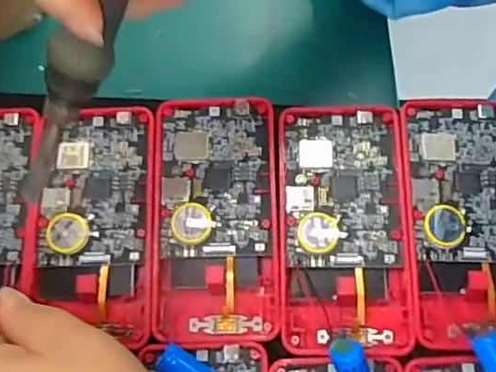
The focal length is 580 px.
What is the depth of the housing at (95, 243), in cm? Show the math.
Endpoints: (137, 106), (133, 350)
Actual size ≈ 12.6 cm
Size in pixels = √((137 − 133)² + (350 − 106)²) = 244 px
Depth = focal length × actual size ÷ size in pixels = 580 × 12.6 ÷ 244 = 30.0 cm
